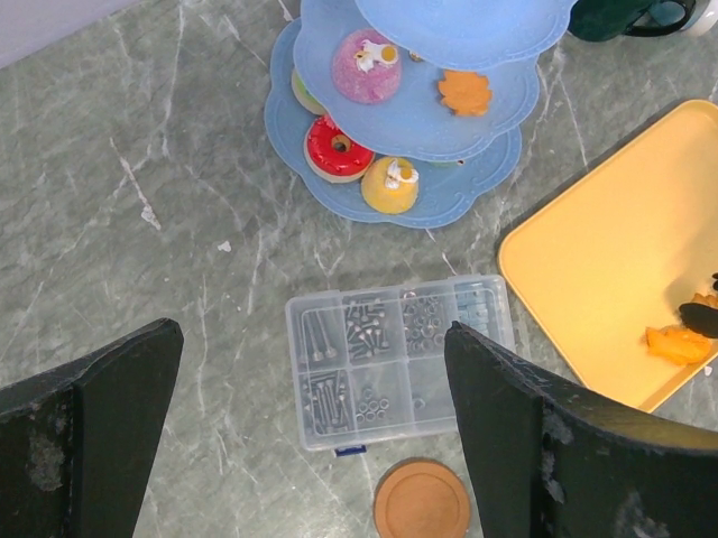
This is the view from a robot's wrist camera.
Input: Tell me which way, left or right, the TCP should go for the red doughnut. Tell me briefly.
Output: To bring the tool in line with the red doughnut, nudge it right.
Input: Would the gripper still be short of the pink cake after advancing 470 millimetres in the direction it points?
Output: No
Input: The pink cake, relative to the gripper: left side or right side? Tell me briefly.
Output: To reach the pink cake, the hand has to go right.
Input: If I'm looking through this camera, how far away is the red doughnut? Tell me briefly.
Output: From the lens, the red doughnut is about 456 millimetres away.
